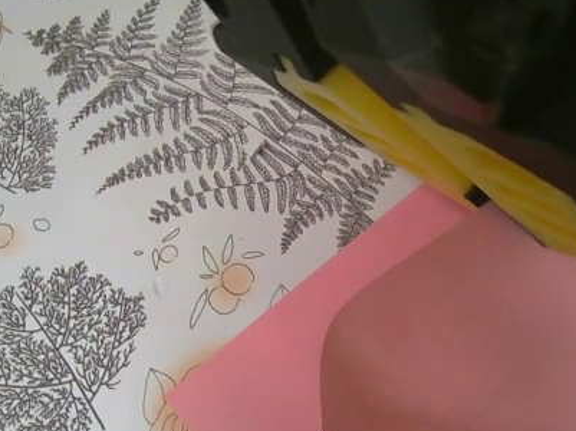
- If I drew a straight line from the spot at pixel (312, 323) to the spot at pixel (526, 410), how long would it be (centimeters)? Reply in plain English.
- The distance from the spot at pixel (312, 323) to the spot at pixel (526, 410) is 6.6 centimeters.
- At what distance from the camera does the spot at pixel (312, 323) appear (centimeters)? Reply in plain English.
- The spot at pixel (312, 323) has a depth from the camera of 17.0 centimeters.
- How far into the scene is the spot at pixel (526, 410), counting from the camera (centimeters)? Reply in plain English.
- The scene depth at the spot at pixel (526, 410) is 15.0 centimeters.
